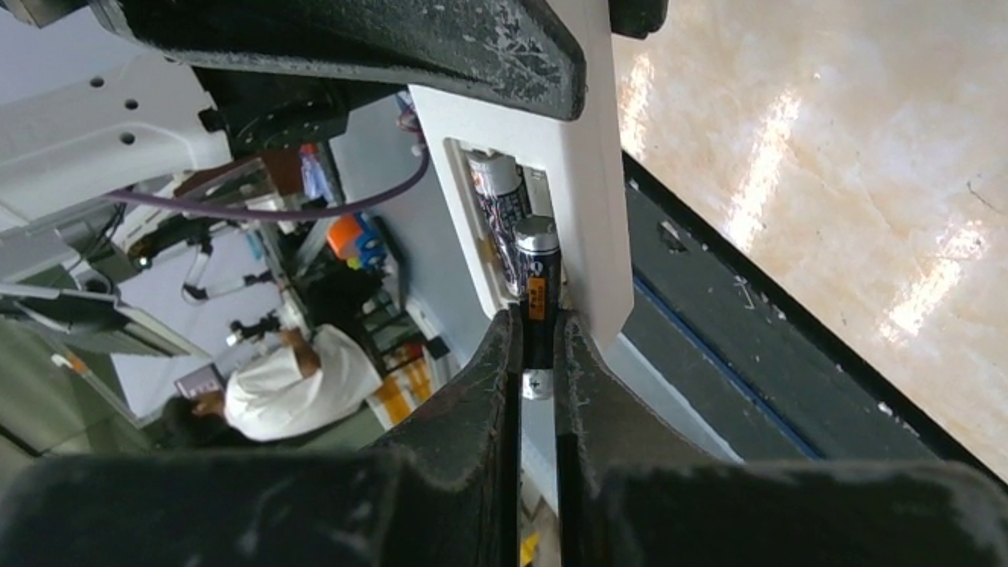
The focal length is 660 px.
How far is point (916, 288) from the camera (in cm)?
22.2
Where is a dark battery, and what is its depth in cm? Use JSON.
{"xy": [535, 228], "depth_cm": 13.5}
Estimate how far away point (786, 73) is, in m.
0.225
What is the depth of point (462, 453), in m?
0.072
